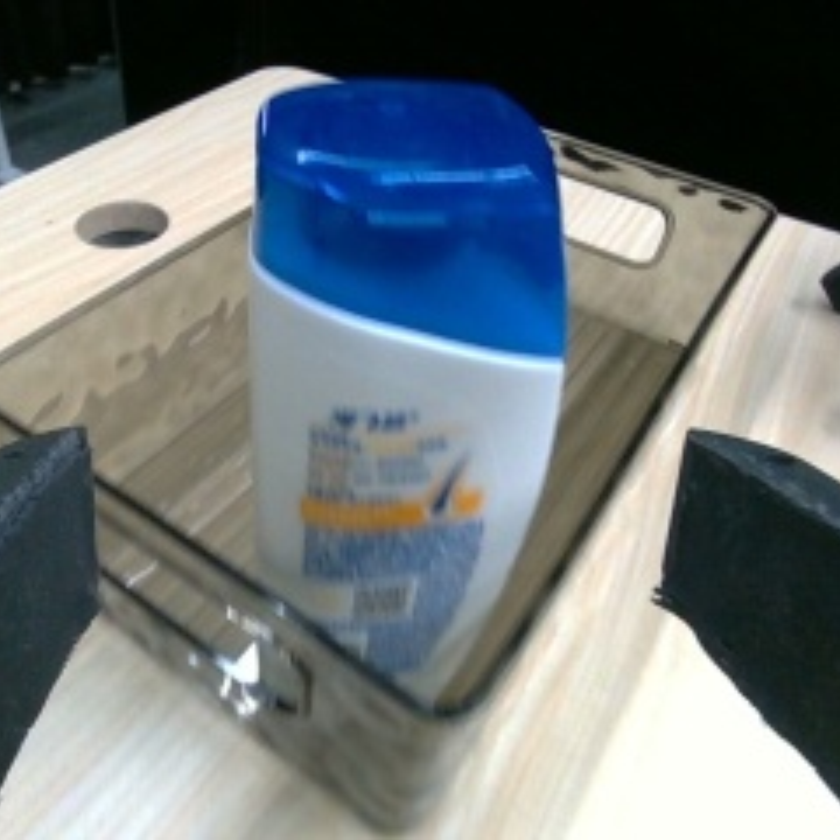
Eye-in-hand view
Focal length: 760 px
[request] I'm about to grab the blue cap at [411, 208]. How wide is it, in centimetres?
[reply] 4.2 centimetres
